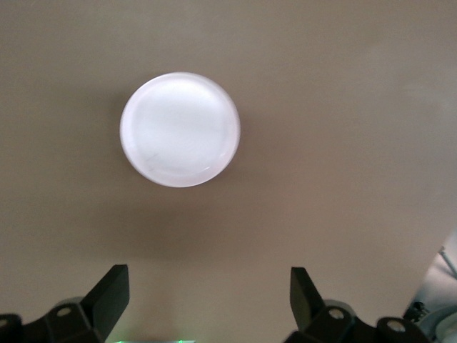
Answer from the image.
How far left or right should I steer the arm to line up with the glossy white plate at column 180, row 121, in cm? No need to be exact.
7cm to the left

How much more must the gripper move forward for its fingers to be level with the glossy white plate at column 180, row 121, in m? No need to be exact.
0.30m

